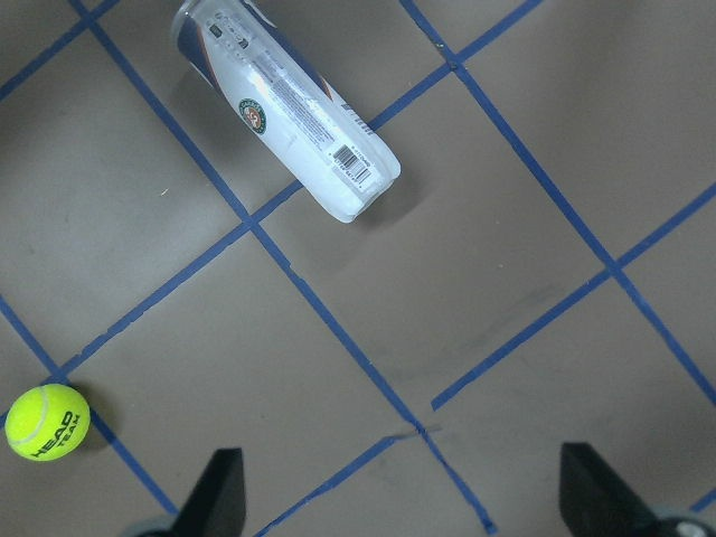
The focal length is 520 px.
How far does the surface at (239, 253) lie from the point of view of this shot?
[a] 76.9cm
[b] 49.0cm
[b]

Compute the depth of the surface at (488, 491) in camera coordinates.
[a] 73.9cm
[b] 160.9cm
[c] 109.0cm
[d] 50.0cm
[d]

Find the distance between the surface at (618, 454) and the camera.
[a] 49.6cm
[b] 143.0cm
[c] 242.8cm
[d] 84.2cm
[a]

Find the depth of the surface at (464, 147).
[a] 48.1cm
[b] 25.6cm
[a]

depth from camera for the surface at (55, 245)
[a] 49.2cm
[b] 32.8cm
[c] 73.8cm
[a]

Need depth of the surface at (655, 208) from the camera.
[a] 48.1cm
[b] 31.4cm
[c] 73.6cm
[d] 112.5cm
[a]

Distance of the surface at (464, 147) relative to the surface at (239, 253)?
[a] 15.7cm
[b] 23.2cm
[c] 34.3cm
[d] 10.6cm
[b]

